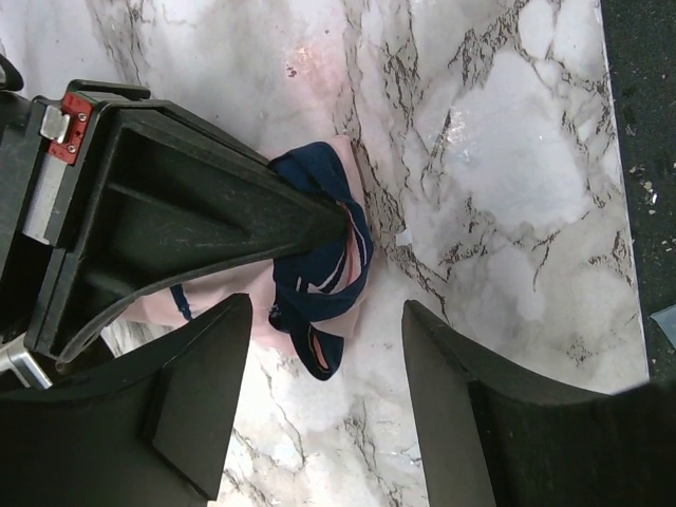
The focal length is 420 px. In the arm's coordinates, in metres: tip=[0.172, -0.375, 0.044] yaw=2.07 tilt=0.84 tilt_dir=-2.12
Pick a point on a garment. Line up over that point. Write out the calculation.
Garment: pixel (306, 296)
Where the gripper would land: (324, 310)
Offset right in the image ≈ -0.005 m
Offset up in the image ≈ 0.005 m
Image right, in the arm's axes = (cos(yaw), sin(yaw)) = (cos(2.07), sin(2.07)) = (-0.479, 0.878)
Image up, in the arm's axes = (-sin(yaw), cos(yaw)) = (-0.878, -0.479)
Move = offset right × image right + offset up × image up = -0.005 × (-0.479, 0.878) + 0.005 × (-0.878, -0.479) = (-0.002, -0.007) m
Goal = tip + move = (0.172, -0.375) + (-0.002, -0.007) = (0.170, -0.382) m
Distance to move = √((-0.002)² + (-0.007)²) = 0.007 m
Already lined up (within 0.02 m)? 0.007 < 0.02, so yes
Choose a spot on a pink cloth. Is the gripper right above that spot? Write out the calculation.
Pink cloth: pixel (251, 279)
Where the gripper would land: (324, 310)
Offset right in the image ≈ -0.042 m
Offset up in the image ≈ 0.005 m
Image right, in the arm's axes = (cos(yaw), sin(yaw)) = (cos(2.07), sin(2.07)) = (-0.479, 0.878)
Image up, in the arm's axes = (-sin(yaw), cos(yaw)) = (-0.878, -0.479)
Move = offset right × image right + offset up × image up = -0.042 × (-0.479, 0.878) + 0.005 × (-0.878, -0.479) = (0.016, -0.039) m
Goal = tip + move = (0.172, -0.375) + (0.016, -0.039) = (0.188, -0.414) m
Distance to move = √(0.016² + (-0.039)²) = 0.042 m
Lined up (within 0.02 m)? 0.042 ≥ 0.02, so no
